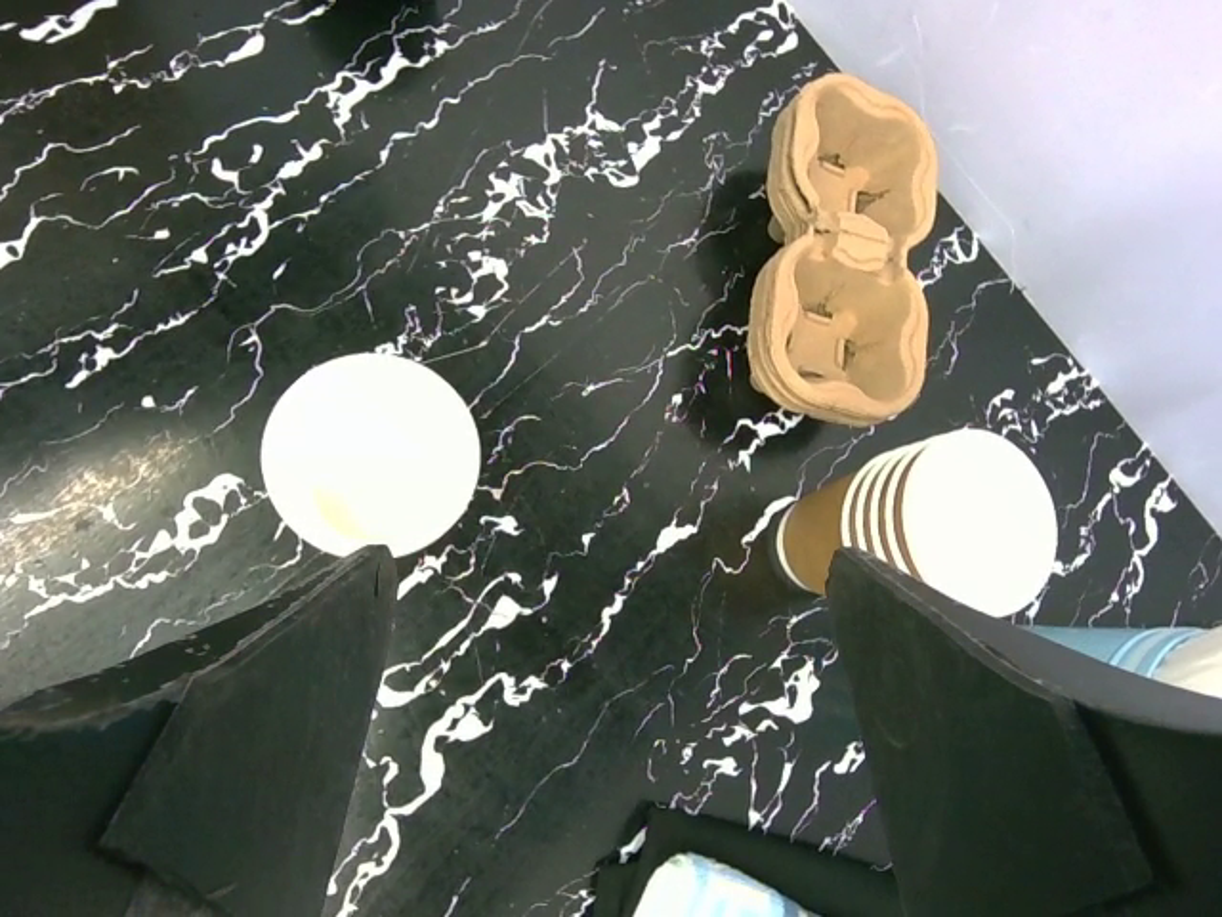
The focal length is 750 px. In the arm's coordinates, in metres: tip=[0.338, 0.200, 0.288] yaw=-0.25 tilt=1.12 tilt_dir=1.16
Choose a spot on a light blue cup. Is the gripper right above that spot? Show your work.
Light blue cup: pixel (1127, 648)
Going straight down, the gripper lands at: (458, 611)
Offset right in the picture ≈ 0.310 m
Offset up in the picture ≈ -0.023 m
Picture right, in the arm's axes = (cos(yaw), sin(yaw)) = (cos(-0.25), sin(-0.25)) = (0.969, -0.247)
Picture up, in the arm's axes = (-sin(yaw), cos(yaw)) = (0.247, 0.969)
Move = offset right × picture right + offset up × picture up = 0.310 × (0.969, -0.247) + (-0.023) × (0.247, 0.969) = (0.295, -0.099) m
Target = tip + move = (0.338, 0.200) + (0.295, -0.099) = (0.633, 0.101) m
Length of the move = √(0.295² + (-0.099)²) = 0.311 m
Lined up (within 0.02 m)? 0.311 ≥ 0.02, so no
